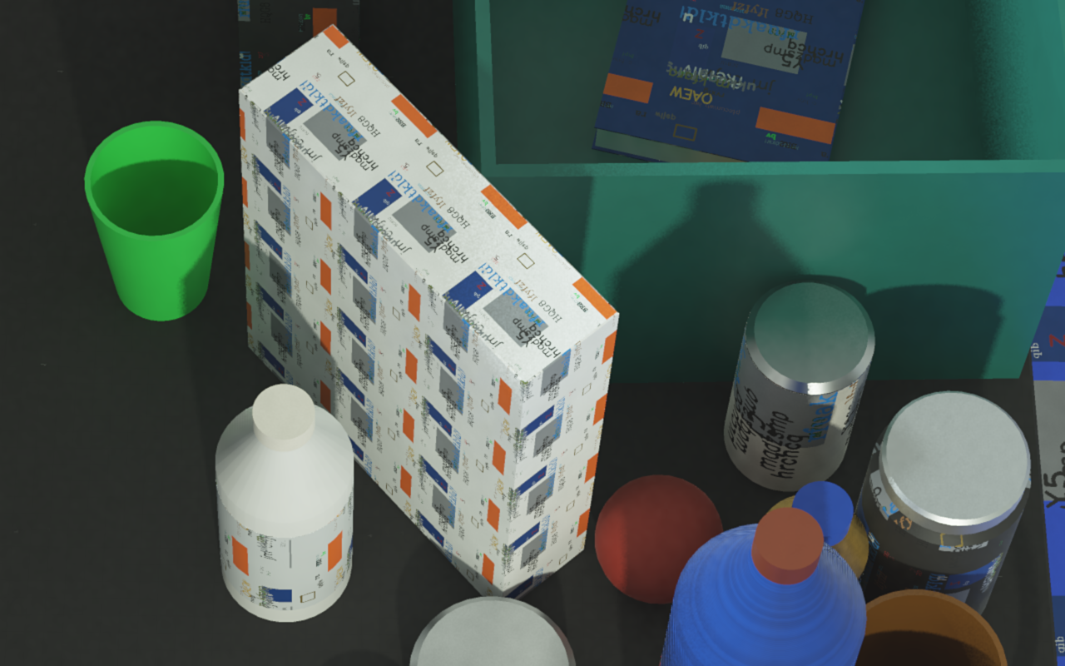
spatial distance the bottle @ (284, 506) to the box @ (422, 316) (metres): 0.13
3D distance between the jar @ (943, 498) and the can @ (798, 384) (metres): 0.10
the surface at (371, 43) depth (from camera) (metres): 2.08
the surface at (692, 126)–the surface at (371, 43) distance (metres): 0.19
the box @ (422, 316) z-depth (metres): 1.75
